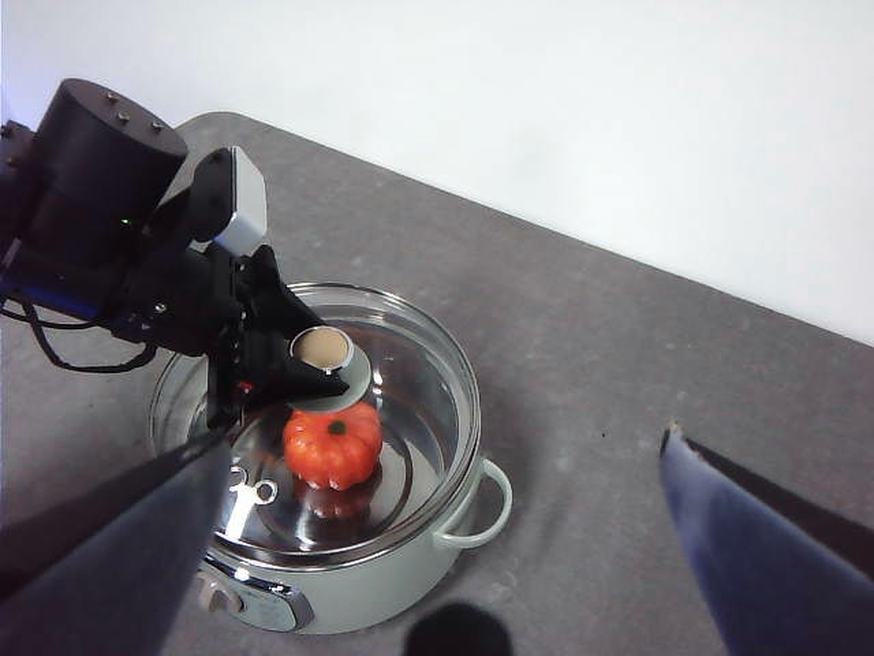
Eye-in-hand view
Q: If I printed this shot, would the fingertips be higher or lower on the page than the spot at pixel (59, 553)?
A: In the shot, the fingertips appear higher than the spot at pixel (59, 553).
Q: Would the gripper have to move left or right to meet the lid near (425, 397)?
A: I'd say left.
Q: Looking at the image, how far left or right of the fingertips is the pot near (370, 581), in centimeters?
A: 5.0 centimeters to the left.
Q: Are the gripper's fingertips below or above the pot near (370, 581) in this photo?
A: The gripper's fingertips appear above the pot near (370, 581) in the photo.
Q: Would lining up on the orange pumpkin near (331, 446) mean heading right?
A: no
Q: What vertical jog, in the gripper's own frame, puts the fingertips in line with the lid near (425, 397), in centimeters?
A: For the arm to point straight at the lid near (425, 397), its up/down shift in the gripper frame is 18.3 centimeters down.
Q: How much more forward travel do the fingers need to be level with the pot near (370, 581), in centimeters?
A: 20.6 centimeters or so.
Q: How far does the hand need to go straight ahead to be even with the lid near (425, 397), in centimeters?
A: I'd say 36.9 centimeters.
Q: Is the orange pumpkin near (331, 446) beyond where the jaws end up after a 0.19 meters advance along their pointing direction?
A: yes
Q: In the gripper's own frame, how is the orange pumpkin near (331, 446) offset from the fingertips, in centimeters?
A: Move 9.1 centimeters to the left, 19.0 centimeters down and 30.1 centimeters forward.
